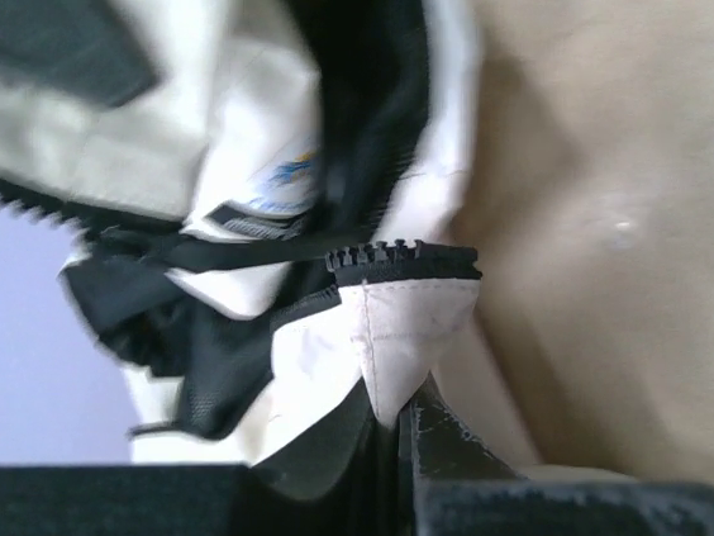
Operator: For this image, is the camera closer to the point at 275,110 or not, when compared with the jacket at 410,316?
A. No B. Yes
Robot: A.
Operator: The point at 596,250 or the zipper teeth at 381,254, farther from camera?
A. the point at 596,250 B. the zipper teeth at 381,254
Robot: A.
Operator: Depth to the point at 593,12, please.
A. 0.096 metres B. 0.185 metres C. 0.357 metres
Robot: B.
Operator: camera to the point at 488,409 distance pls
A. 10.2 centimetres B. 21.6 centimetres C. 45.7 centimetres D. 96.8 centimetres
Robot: B.
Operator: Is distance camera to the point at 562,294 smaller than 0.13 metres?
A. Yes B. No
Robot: B.
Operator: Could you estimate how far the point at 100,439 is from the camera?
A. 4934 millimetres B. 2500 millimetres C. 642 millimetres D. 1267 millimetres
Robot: C.
